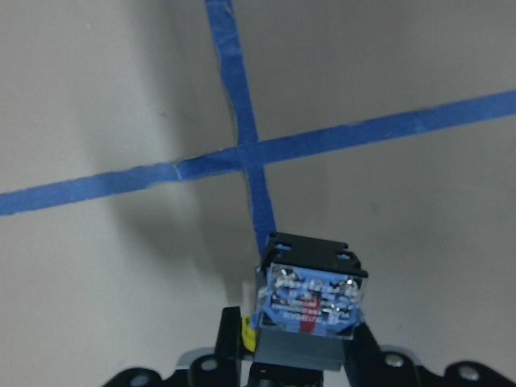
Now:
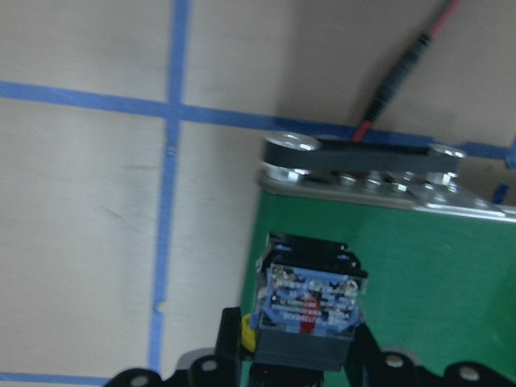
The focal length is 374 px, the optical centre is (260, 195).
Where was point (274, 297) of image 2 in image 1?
moved
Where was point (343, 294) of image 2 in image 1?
moved
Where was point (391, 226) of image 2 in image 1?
out of view
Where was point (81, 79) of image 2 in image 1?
out of view
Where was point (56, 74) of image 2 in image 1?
out of view
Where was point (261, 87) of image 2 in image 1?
out of view
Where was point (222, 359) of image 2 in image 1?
on the gripper
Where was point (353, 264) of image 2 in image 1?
on the gripper
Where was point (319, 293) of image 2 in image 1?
moved
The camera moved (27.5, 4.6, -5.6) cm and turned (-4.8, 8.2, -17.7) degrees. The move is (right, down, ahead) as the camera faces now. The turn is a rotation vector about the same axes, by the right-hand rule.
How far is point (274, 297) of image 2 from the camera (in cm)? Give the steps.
In image 1: it moved, so can't triangulate
Depth ≈ 13.6 cm
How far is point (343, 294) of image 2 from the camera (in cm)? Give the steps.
In image 1: it moved, so can't triangulate
Depth ≈ 13.5 cm
